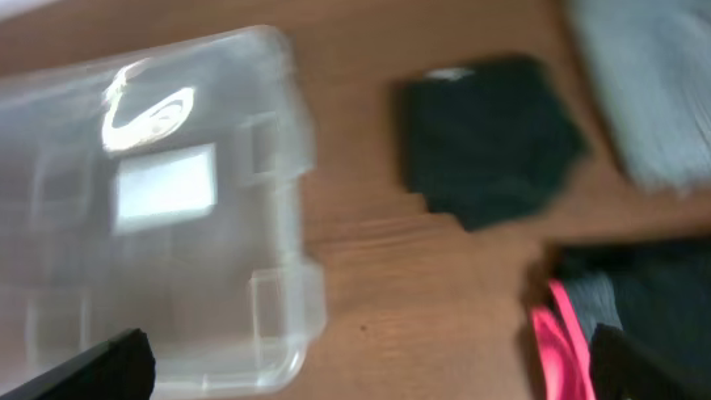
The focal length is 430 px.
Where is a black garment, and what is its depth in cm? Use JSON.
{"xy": [492, 138], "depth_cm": 39.4}
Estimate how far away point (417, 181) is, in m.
0.407
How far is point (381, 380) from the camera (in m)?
0.406
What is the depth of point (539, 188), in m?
0.388
